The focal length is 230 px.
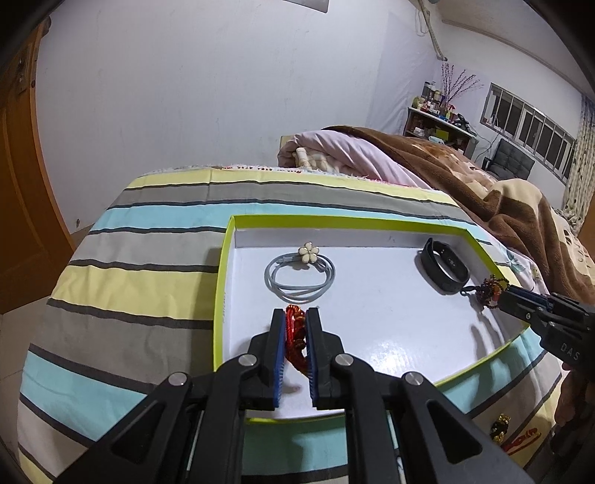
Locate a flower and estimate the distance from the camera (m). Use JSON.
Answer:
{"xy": [299, 274], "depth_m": 0.185}

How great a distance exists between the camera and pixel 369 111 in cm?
150.1

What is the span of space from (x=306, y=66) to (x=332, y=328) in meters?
1.413

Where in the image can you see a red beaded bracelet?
(294, 331)

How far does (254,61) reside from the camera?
823 mm

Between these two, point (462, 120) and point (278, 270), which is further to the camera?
point (462, 120)

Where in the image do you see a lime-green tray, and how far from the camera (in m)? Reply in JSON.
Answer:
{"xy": [223, 261], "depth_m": 0.147}

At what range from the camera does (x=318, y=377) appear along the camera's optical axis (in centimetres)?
6.8

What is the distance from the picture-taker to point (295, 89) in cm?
106.4

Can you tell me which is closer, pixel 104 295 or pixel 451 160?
pixel 104 295

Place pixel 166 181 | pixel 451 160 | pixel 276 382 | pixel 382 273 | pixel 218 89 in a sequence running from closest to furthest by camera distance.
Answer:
pixel 276 382 → pixel 382 273 → pixel 166 181 → pixel 451 160 → pixel 218 89

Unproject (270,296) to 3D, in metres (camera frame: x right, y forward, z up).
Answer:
(-0.017, 0.166, -0.030)

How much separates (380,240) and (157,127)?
1.079m

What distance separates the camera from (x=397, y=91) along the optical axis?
4.948ft

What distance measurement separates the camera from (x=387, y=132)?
1.801m

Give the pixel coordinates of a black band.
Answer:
[444,266]

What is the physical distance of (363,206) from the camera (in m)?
0.286

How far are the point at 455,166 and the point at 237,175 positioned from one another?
0.891 m

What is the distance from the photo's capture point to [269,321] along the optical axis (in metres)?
0.151

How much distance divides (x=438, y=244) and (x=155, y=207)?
13.02 inches

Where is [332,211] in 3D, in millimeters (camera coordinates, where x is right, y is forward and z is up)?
(46, 266, 53)
